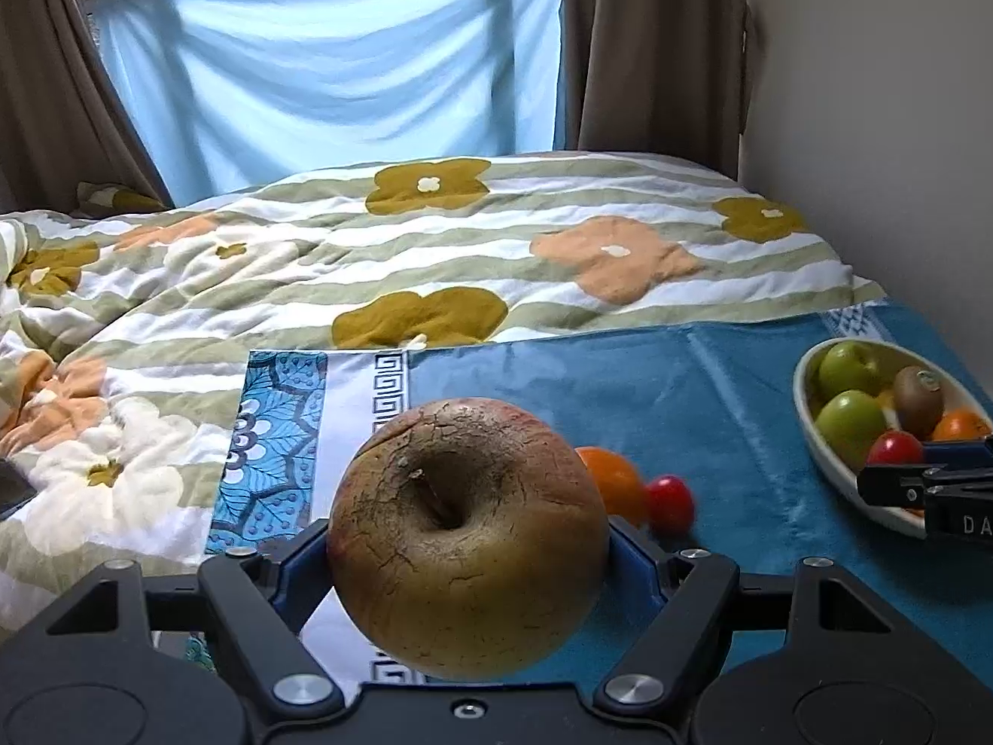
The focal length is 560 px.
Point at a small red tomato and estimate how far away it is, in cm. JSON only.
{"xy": [668, 498], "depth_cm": 30.4}
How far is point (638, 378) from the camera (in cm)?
41.6
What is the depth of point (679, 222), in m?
1.036
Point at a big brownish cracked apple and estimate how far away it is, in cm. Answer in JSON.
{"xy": [468, 525], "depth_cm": 11.7}
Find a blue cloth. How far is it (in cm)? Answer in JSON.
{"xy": [263, 77], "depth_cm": 131.5}
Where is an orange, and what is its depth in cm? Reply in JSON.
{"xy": [622, 491], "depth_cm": 28.2}
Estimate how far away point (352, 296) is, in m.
0.890
